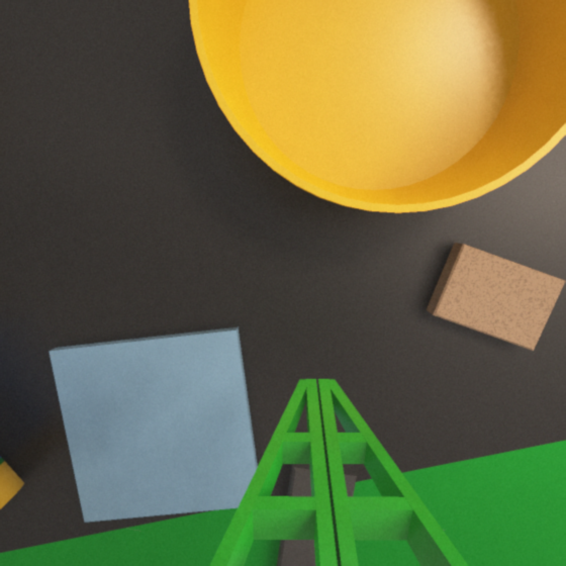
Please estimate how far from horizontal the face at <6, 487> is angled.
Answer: 82 deg
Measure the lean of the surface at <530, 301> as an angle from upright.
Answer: 90 deg
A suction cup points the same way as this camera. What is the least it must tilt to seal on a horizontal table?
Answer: 9 deg
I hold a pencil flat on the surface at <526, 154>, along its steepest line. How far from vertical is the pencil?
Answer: 4 deg
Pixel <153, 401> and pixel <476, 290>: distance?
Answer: 6.6 inches
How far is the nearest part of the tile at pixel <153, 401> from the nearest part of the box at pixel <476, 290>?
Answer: 3.7 inches
